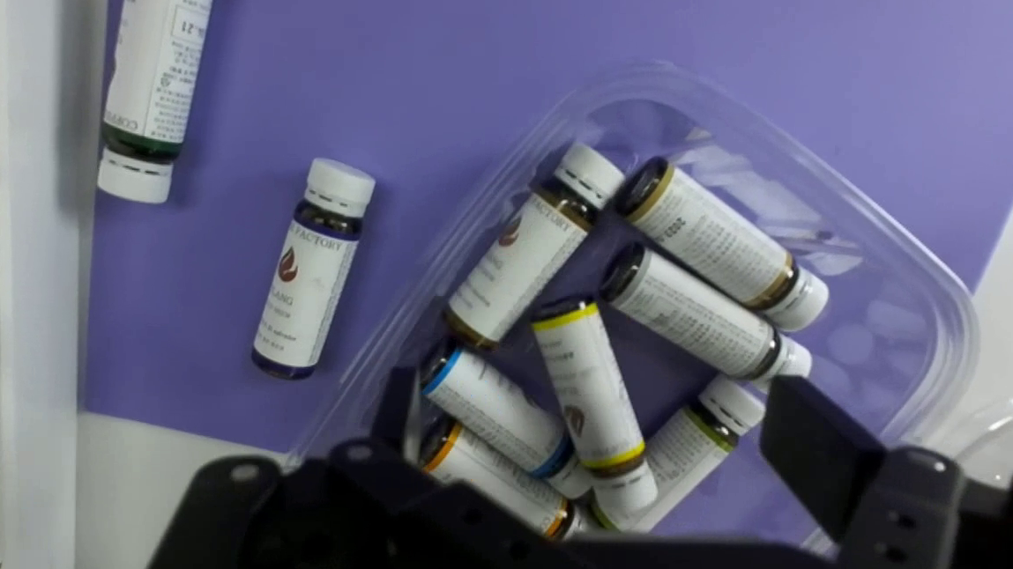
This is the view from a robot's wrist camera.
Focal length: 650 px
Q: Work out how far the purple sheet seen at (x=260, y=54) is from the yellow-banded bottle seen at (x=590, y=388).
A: I get 6.3 in.
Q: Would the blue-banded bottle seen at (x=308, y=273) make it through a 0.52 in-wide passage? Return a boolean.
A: False
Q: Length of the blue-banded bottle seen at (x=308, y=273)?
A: around 3.1 in
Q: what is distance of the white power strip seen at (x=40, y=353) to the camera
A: Estimated at 9.2 in.
